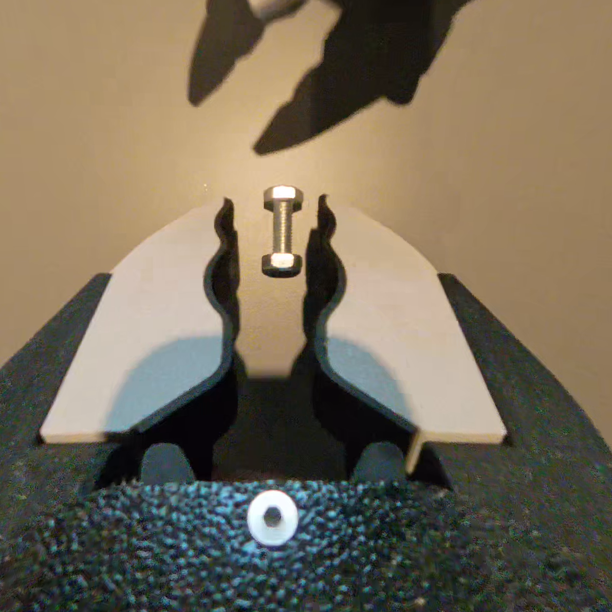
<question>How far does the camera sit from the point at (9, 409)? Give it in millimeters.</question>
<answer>Close to 66 millimeters.</answer>
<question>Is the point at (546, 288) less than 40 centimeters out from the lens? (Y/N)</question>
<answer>Y</answer>
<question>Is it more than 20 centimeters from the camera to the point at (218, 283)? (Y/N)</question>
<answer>N</answer>
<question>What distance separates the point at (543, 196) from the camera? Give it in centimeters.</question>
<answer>The point at (543, 196) sits about 17.5 centimeters away.</answer>
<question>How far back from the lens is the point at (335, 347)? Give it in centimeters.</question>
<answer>It's about 8.1 centimeters away.</answer>
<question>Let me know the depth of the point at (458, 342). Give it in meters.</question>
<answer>Its depth is about 0.084 meters.</answer>
